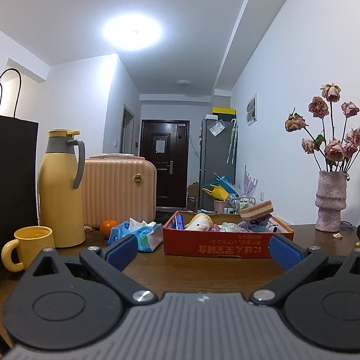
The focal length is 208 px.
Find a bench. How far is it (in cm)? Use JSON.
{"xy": [206, 273], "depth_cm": 40.8}
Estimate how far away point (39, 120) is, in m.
2.444
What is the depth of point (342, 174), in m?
0.668
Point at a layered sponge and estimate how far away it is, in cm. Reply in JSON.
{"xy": [257, 211], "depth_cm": 51.7}
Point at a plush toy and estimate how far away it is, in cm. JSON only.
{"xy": [201, 222], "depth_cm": 53.4}
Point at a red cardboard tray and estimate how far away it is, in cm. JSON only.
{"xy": [228, 246], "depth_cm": 48.5}
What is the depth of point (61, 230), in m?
0.431
